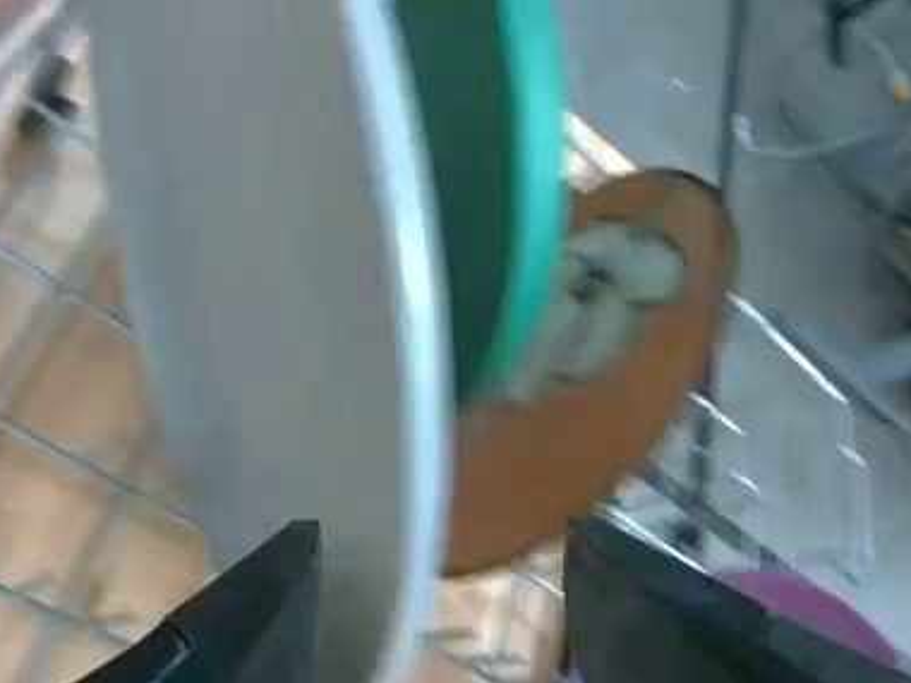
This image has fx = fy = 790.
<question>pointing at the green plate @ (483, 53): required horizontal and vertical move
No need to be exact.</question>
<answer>right by 1 cm, up by 8 cm</answer>
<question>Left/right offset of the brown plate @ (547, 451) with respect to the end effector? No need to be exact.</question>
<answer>right by 5 cm</answer>
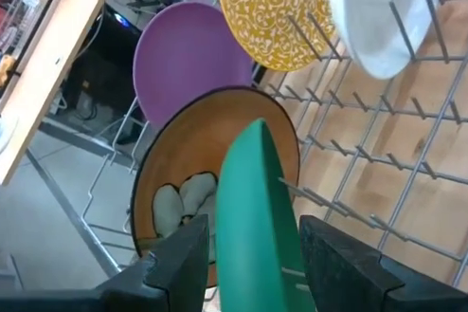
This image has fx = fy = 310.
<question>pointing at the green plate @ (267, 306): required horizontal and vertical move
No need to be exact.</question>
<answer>right by 1 cm, down by 3 cm</answer>
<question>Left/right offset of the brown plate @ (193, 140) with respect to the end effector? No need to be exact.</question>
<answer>left by 4 cm</answer>
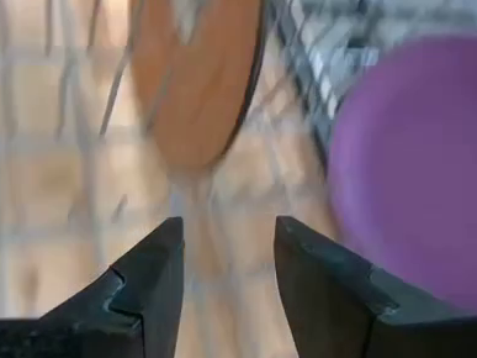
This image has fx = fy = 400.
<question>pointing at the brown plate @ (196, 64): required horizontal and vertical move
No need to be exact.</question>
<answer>left by 2 cm, up by 3 cm</answer>
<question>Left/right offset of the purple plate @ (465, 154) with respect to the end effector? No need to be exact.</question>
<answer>right by 16 cm</answer>
